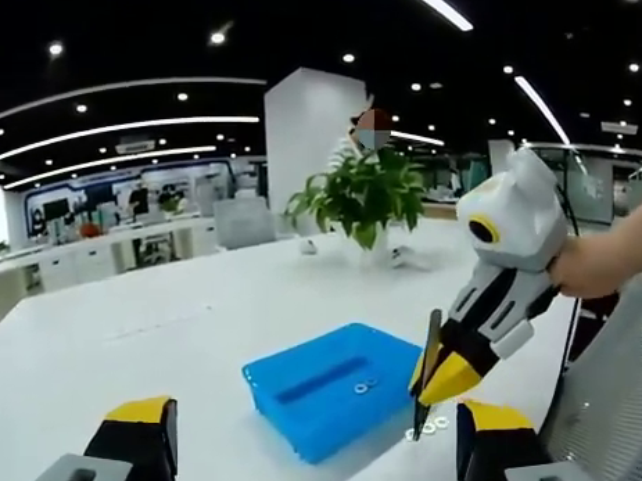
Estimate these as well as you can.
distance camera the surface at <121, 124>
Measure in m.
3.53

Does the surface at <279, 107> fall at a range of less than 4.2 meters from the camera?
yes

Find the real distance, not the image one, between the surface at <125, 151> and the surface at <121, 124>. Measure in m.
0.77

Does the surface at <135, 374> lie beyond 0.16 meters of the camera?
yes

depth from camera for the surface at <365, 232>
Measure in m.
0.74

